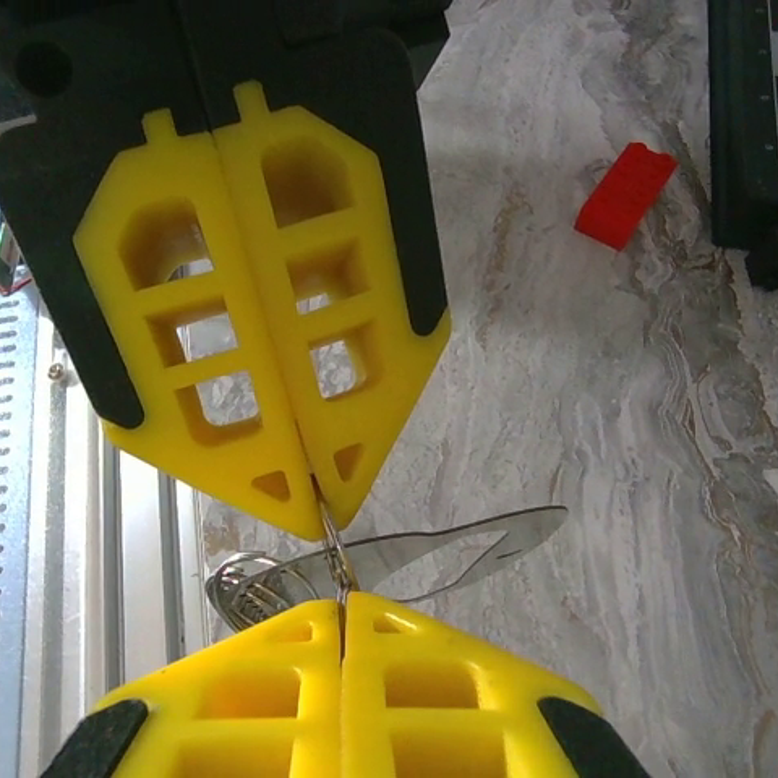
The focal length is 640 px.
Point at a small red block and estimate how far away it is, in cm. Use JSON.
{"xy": [624, 195], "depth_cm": 36.9}
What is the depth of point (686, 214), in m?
0.385
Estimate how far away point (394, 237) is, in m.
0.084
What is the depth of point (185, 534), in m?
0.323
